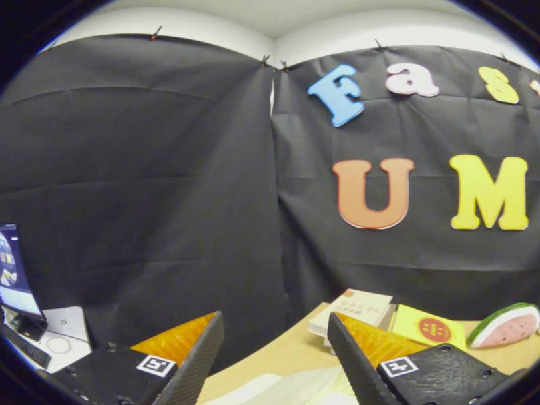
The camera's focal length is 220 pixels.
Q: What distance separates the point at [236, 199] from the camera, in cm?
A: 93.0cm
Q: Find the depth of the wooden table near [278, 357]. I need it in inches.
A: 16.9in
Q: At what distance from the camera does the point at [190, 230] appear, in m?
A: 0.805m
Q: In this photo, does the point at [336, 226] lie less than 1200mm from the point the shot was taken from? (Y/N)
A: Y
